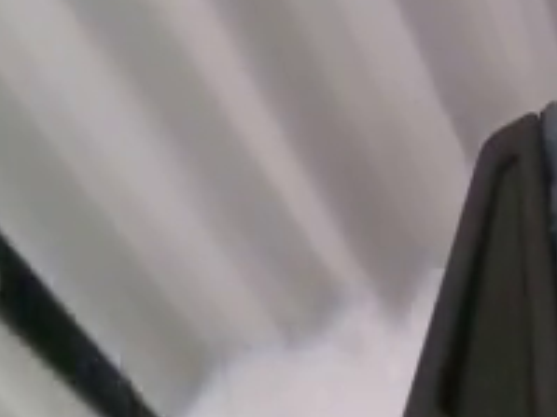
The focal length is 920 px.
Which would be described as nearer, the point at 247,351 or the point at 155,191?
the point at 155,191

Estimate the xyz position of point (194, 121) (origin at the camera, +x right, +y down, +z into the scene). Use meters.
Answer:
(-0.115, -0.129, 1.401)

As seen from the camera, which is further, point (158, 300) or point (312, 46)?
point (158, 300)

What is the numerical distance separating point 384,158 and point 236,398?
0.489 meters

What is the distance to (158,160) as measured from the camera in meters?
1.424

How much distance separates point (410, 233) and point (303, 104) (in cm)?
33.2

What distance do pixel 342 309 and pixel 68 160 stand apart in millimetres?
525

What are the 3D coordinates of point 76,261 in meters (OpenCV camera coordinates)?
(-0.298, 0.081, 1.510)

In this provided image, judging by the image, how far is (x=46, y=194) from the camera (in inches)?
57.10

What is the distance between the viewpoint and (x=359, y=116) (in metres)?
1.442

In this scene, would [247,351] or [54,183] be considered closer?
[54,183]

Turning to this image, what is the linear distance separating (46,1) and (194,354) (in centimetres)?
68.4

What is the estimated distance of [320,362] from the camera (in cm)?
158.2

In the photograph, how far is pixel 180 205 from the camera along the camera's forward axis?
1479 millimetres

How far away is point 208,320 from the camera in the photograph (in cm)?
165.1

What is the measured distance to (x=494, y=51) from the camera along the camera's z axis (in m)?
1.393

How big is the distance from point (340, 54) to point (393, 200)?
0.944ft

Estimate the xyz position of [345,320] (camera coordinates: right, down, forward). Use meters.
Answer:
(0.125, 0.198, 1.623)

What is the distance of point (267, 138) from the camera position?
1407mm

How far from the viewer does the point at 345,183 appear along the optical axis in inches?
57.86

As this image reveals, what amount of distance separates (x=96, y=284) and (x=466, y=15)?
0.719 meters
